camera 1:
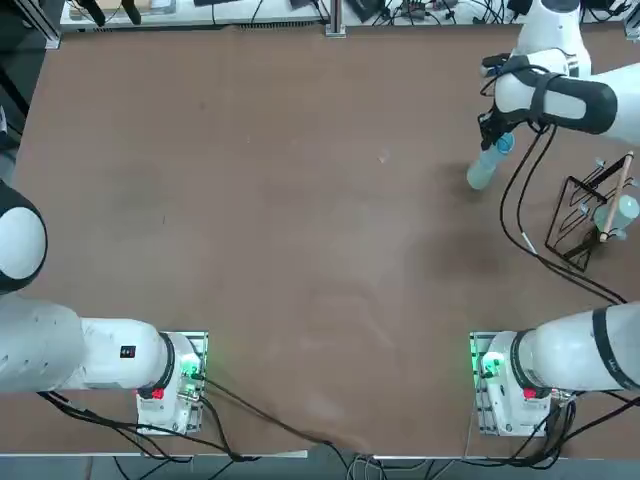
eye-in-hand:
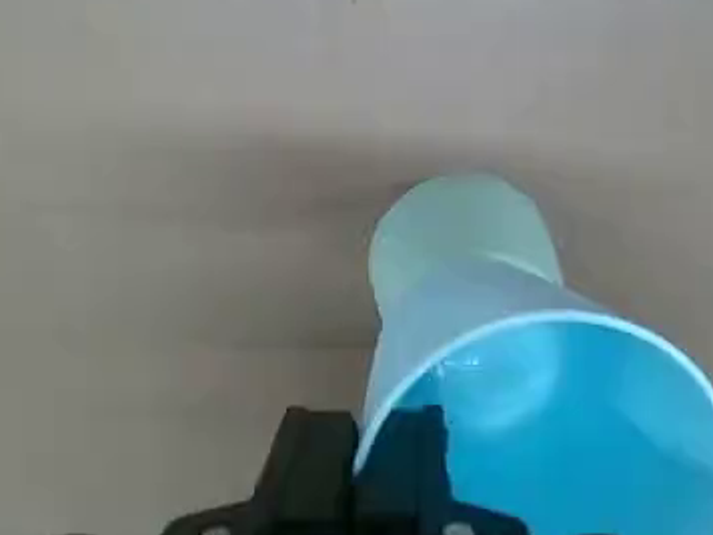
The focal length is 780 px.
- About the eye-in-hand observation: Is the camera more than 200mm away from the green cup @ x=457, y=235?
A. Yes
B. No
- A.
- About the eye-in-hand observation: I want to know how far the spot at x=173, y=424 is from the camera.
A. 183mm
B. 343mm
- B.
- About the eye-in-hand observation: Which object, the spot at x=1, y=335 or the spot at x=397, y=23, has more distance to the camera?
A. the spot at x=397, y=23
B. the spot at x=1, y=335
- B.
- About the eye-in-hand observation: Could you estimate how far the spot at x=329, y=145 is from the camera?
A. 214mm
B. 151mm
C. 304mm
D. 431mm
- C.
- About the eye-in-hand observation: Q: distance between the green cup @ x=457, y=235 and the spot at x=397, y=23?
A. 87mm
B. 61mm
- A.
